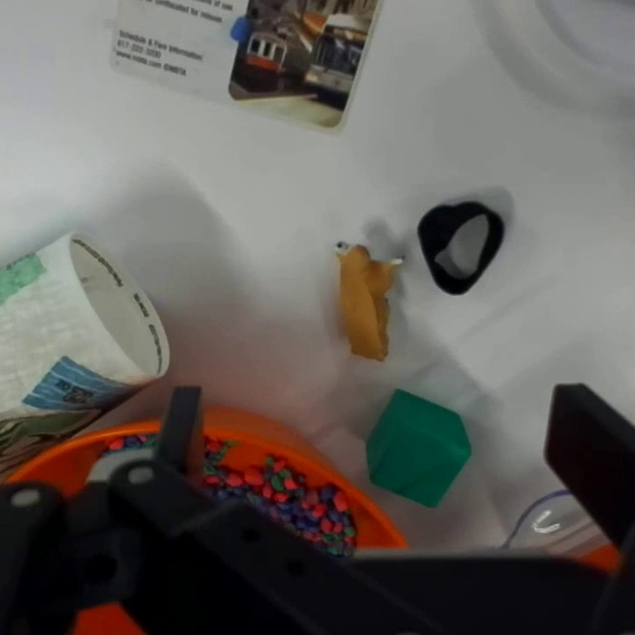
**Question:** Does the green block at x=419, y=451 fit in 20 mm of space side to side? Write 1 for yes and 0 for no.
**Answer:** 0

